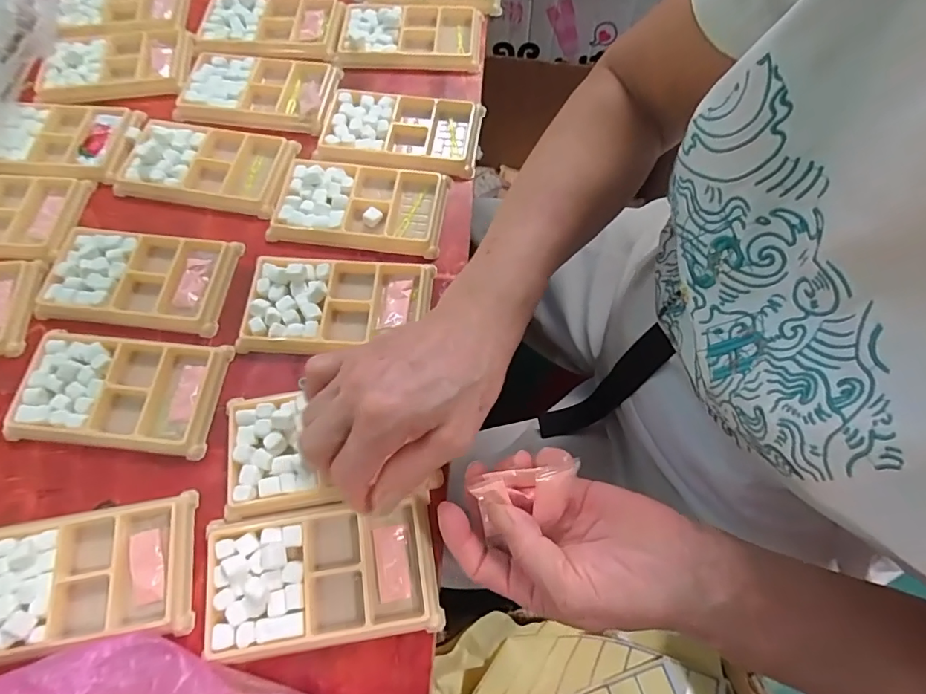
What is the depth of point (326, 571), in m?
0.28
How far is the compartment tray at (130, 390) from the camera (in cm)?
34.1
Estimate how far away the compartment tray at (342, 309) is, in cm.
36.3
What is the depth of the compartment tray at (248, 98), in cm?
45.0
